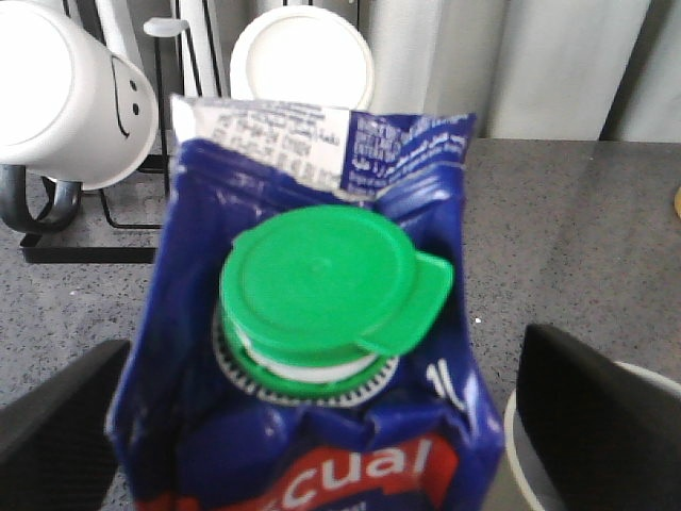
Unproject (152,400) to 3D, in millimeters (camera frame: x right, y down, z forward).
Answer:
(-26, 24, 74)

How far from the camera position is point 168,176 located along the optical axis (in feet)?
1.38

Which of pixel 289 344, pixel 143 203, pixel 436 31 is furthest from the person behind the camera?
pixel 436 31

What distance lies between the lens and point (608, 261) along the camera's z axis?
0.39 meters

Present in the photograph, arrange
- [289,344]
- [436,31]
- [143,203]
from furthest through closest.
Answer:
[436,31] > [143,203] > [289,344]

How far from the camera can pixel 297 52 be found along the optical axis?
0.864ft

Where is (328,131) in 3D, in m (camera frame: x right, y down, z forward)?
(-0.002, -0.019, 0.098)

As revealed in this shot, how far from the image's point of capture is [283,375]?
0.07m

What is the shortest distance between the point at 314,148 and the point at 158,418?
52 mm

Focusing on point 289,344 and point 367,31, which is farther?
point 367,31

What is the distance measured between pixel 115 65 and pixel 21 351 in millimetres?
170

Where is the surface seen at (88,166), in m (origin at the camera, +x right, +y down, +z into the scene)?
(-0.141, -0.037, 0.294)

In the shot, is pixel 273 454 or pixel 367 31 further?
pixel 367 31

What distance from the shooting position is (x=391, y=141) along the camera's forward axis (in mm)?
97

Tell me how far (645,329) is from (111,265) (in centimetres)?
35.3

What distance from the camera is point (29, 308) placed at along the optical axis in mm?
327

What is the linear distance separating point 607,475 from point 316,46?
235 millimetres

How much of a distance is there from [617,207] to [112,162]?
391mm

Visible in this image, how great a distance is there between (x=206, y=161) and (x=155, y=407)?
0.04m

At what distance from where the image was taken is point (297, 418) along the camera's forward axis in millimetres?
72

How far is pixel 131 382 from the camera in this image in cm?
7.2

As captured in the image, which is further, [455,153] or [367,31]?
[367,31]

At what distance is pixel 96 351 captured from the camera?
9.2 centimetres
